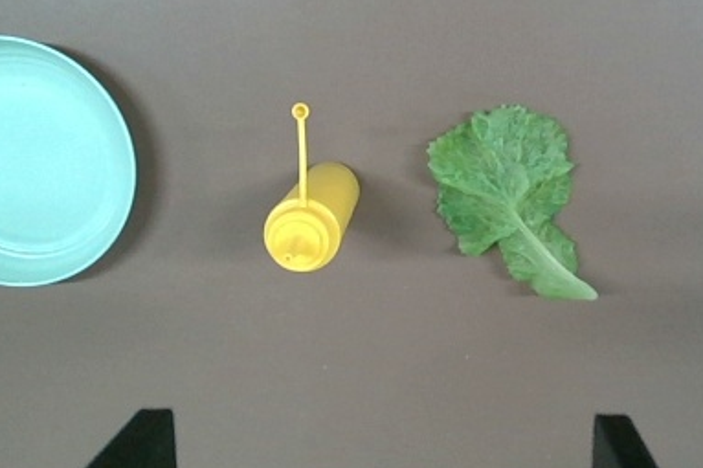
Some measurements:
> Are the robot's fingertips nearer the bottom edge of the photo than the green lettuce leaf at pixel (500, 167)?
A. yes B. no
A. yes
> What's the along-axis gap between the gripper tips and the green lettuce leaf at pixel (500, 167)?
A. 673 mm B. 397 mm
B. 397 mm
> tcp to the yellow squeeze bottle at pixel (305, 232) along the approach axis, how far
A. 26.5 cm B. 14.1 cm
A. 26.5 cm
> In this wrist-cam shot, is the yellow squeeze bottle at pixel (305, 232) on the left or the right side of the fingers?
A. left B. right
A. left
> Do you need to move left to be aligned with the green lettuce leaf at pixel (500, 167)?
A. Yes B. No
B. No
